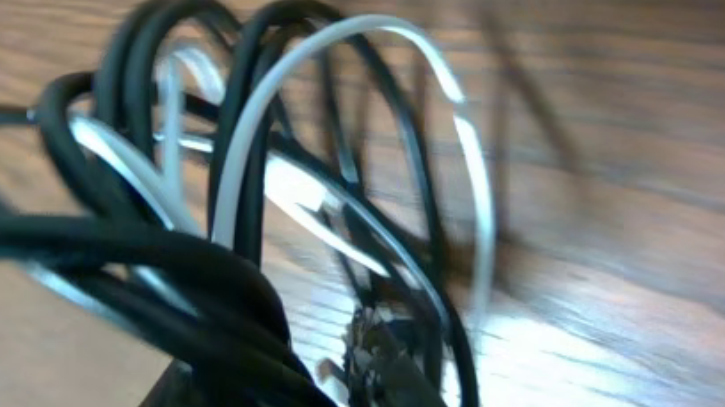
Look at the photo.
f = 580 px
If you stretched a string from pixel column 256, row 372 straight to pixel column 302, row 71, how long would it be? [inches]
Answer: Approximately 5.5in
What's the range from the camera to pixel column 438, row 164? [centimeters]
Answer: Approximately 18.6cm
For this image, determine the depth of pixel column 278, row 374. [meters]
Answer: Approximately 0.081m
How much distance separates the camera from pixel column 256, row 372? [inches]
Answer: Approximately 3.1in
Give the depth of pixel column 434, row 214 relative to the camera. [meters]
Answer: Approximately 0.188m
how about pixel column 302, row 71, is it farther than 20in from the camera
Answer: No
